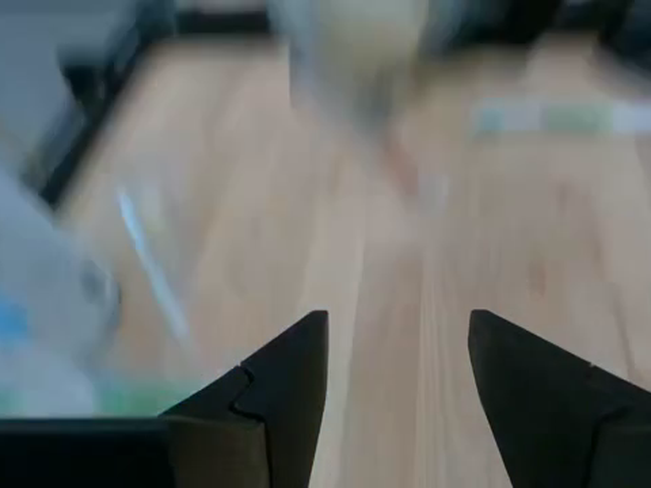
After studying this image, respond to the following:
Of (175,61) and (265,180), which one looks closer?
(265,180)

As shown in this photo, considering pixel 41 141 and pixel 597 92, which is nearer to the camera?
pixel 597 92

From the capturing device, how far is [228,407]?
6.2cm

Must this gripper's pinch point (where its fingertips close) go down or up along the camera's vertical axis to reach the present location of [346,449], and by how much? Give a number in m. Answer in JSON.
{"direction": "down", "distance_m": 0.108}

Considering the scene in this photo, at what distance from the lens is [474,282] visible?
316mm

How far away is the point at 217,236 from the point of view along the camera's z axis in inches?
14.75

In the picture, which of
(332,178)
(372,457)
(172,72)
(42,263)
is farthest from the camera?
(172,72)

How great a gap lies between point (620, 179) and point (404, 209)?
0.178 m

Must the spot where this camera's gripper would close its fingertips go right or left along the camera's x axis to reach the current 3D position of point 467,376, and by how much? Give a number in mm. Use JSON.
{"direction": "right", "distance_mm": 76}

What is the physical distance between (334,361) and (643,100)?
36.3 centimetres

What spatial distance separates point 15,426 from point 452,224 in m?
0.334

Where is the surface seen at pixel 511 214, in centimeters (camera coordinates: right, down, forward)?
(14.9, -2.3, 34.1)

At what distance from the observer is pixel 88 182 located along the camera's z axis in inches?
17.01

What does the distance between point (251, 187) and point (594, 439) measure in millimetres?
364

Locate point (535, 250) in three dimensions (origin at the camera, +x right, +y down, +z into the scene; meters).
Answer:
(0.159, 0.005, 0.321)

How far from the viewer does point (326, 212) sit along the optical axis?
370mm

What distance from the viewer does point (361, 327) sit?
1.024 ft

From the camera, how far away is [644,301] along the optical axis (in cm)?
28.7

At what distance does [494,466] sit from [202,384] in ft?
0.646

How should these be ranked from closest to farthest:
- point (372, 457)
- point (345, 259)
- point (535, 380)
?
1. point (535, 380)
2. point (372, 457)
3. point (345, 259)

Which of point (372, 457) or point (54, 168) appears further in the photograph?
point (54, 168)

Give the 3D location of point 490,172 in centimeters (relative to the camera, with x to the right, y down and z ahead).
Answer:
(14.1, -6.1, 36.6)

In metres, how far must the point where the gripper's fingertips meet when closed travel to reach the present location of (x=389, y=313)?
0.210

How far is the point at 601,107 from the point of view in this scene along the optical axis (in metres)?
0.383

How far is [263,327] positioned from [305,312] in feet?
0.106

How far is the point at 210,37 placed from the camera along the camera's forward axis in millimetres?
529

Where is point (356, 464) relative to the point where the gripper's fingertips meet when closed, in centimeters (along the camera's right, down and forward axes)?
(0.1, 11.5, 15.8)
